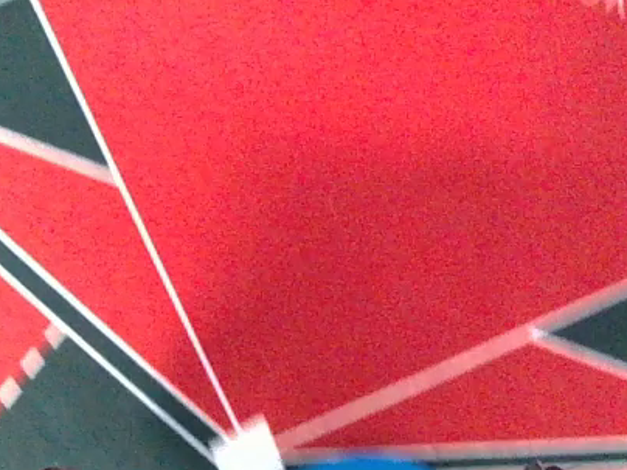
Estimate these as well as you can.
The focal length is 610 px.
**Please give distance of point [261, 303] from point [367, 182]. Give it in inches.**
~1.2 inches

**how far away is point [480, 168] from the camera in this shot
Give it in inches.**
~4.7 inches

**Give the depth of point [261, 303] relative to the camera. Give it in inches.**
~4.6 inches

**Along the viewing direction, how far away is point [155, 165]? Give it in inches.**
~4.6 inches

